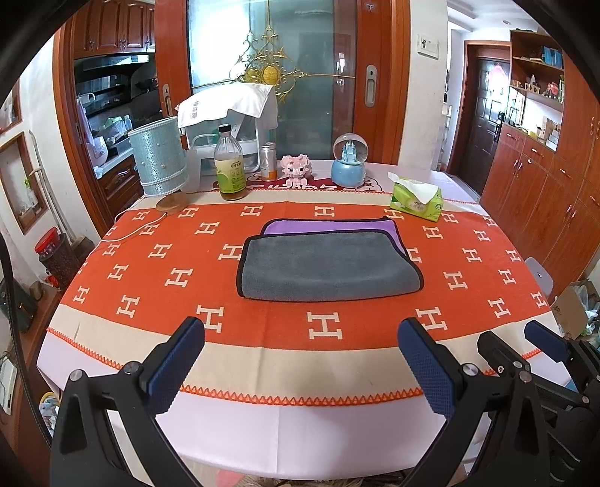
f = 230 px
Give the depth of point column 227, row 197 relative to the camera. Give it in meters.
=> ~0.575m
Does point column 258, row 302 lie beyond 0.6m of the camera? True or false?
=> false
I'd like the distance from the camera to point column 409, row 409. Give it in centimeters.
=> ~21.6cm
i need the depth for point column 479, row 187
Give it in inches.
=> ~89.1in
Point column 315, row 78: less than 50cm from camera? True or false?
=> false
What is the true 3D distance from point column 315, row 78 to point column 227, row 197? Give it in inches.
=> ~21.0in
